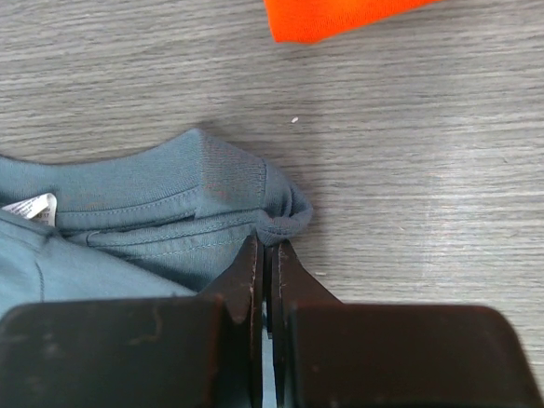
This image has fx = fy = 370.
how far away is the spot at (197, 88) from the camera in this shot
(Unit: meters) Tell me briefly.
Roughly 0.142 metres from the viewpoint.
What's the range from the camera to the spot at (88, 29)? (Unit: meters) Tell me briefly.
0.143 metres or so.
Let me know the depth of the spot at (212, 125). (Unit: meters) Answer in a sentence.
The spot at (212, 125) sits about 0.144 metres away.
How far is the spot at (249, 211) to the spot at (197, 88)? (Unit: meters) Tell me briefly.
About 0.052 metres.
What is the distance between the spot at (212, 125) and the spot at (88, 29), measured point to point? (Unit: meters) Tell me briefly.
Just about 0.062 metres.
Camera distance of the spot at (12, 96)? (Unit: meters) Answer in a sentence.
Its depth is about 0.156 metres.
What distance is the spot at (92, 211) from the camera at? (Unit: meters) Answer in a sentence.
It's roughly 0.159 metres from the lens.
